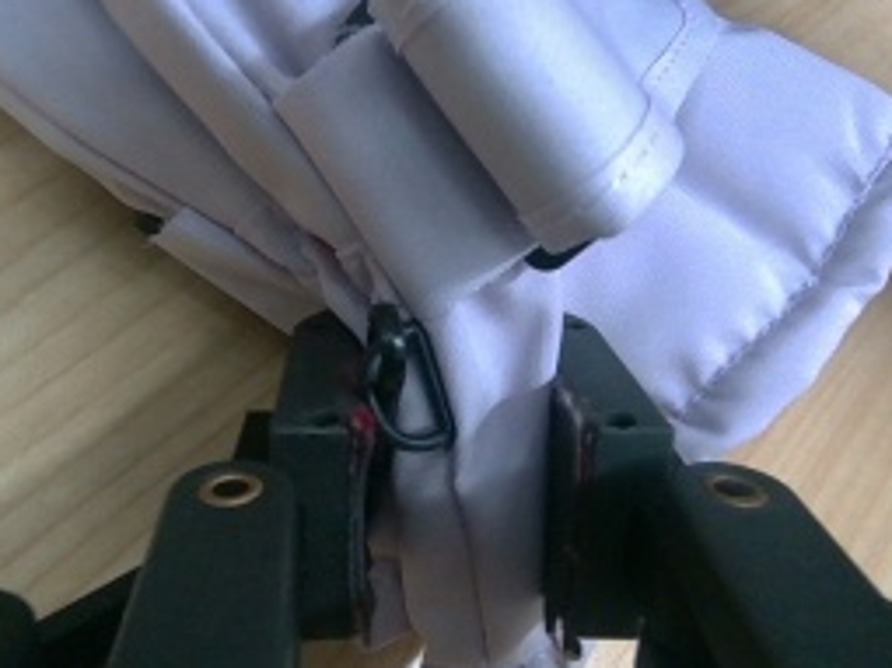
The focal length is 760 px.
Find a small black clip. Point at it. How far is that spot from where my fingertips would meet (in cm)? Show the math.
Where the fingertips would meet: pixel (432, 397), depth ≈ 11.4 cm
Small black clip: pixel (400, 344), depth ≈ 8.3 cm
Forward = object depth − fingertip depth = 8.3 − 11.4 = -3.1 cm
Right of the fingertips ≈ -0.6 cm
Down from the fingertips ≈ -0.8 cm
Straight-line distance = √(forward² + right² + down²) = √((-3.1)² + (-0.6)² + (-0.8)²) = 3.3 cm
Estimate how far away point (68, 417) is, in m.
0.108
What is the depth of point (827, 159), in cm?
11.4
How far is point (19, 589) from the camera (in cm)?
9.8
